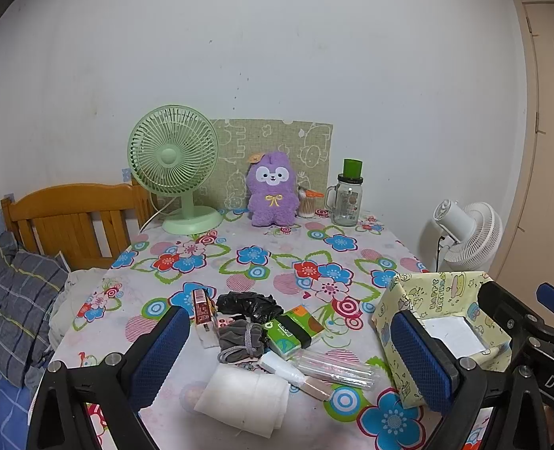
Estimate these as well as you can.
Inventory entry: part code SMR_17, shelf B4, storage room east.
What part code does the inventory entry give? SMR_17
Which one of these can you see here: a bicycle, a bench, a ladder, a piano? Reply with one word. Bench
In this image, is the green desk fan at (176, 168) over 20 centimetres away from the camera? Yes.
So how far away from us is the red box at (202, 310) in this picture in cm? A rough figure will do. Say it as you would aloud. Twenty-nine centimetres.
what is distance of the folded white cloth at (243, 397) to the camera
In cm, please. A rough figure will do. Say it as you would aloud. Twenty-one centimetres.
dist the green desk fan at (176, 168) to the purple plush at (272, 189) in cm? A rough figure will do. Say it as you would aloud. Twenty-six centimetres.
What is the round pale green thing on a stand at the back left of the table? A desk fan
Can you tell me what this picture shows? A table with a flowery cloth holds a fan, a purple plush toy, a jar and various small items, with black robot gripper parts at the edges of the view.
